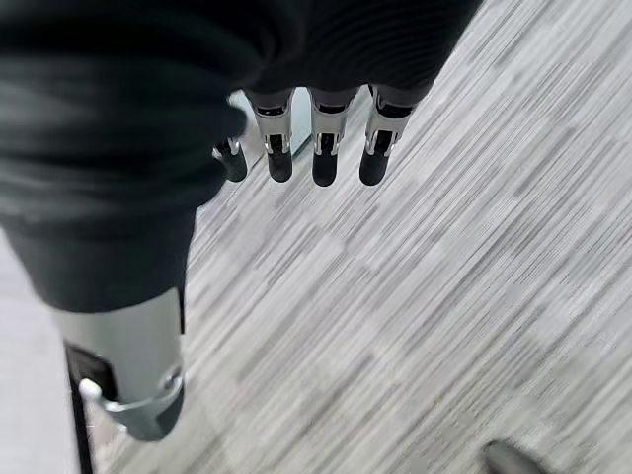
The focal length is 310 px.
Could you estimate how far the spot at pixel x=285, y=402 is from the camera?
81.4 centimeters
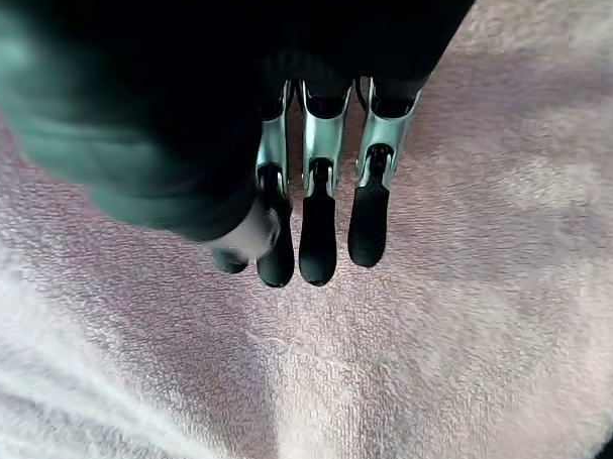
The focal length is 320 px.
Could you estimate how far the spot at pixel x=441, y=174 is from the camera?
17.4 centimeters
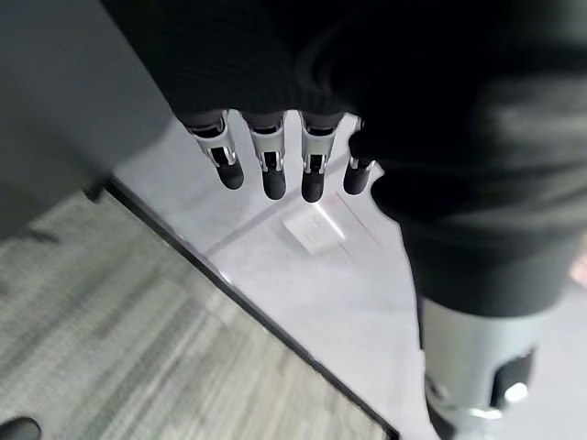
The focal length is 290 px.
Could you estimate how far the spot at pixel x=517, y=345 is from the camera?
8.5 centimeters
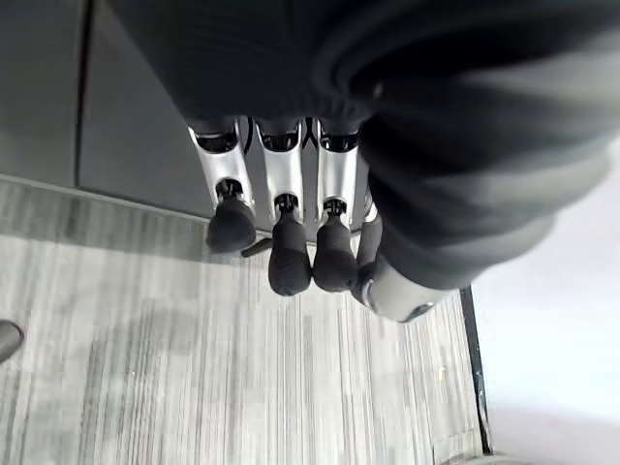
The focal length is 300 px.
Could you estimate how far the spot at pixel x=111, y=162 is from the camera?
26.0 centimeters
